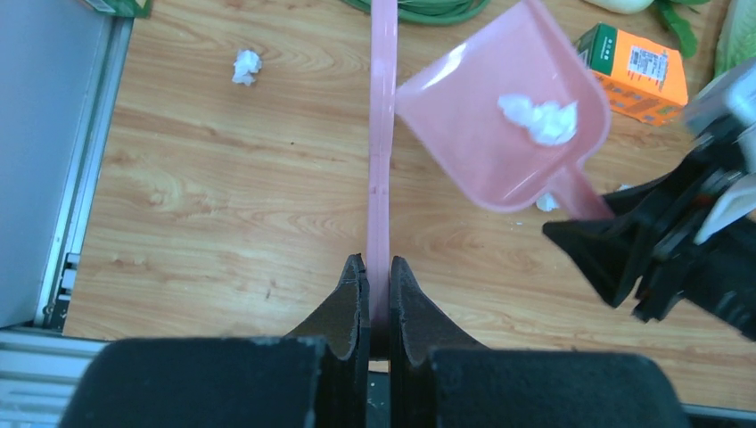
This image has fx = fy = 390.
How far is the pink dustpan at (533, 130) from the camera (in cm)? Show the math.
Physical size: about 13.0 cm
Edges: (458, 184), (598, 85)
Size in pixels = sqrt((598 - 458)^2 + (184 - 85)^2) = 171 px
Distance = focal length * physical size / size in pixels = 390 * 13.0 / 171 = 29.6 cm
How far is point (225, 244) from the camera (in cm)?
45.7
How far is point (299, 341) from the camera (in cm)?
3.4
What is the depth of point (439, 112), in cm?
27.2
